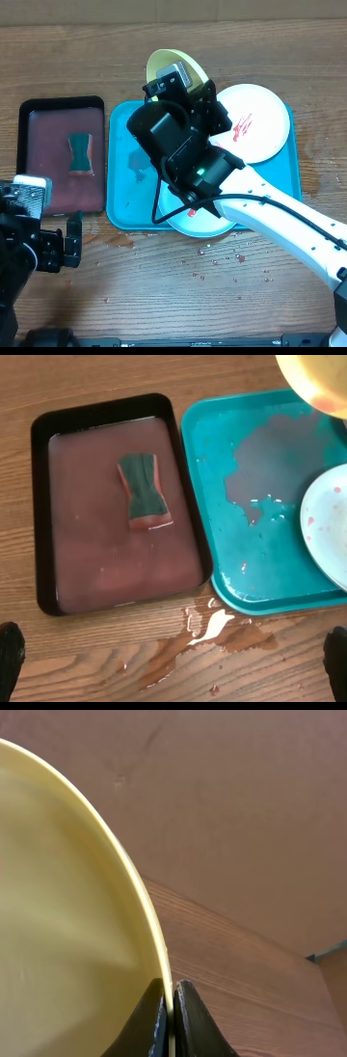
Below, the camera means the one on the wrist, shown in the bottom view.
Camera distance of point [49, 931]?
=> ~0.114 m
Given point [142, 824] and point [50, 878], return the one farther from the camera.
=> point [142, 824]
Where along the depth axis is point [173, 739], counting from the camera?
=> ~0.382 m
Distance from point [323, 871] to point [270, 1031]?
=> ~0.302 m
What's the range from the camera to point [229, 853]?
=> ~0.532 m
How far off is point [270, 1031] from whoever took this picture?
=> ~0.513 m
